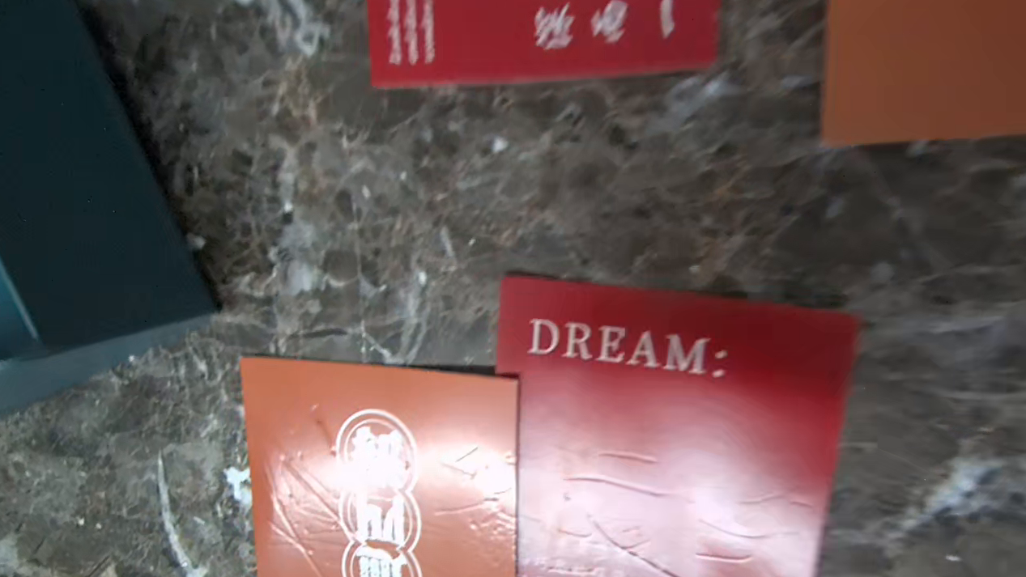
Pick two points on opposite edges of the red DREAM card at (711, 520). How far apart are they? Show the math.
True size ≈ 9.0 cm
Opposite edges: (519, 501), (821, 531)
Size in the image = √((821 - 519)² + (531 - 501)²) = 303 px
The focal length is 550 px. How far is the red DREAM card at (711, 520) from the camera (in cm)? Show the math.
Distance = focal length × true size / size in the image = 550 × 9.0 / 303 = 16.3 cm
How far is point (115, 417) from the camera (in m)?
0.205
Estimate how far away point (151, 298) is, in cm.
16.2
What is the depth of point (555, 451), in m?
0.172
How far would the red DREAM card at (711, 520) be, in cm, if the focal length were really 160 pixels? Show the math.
Distance = focal length × true size / size in the image = 160 × 9.0 / 303 = 4.8 cm
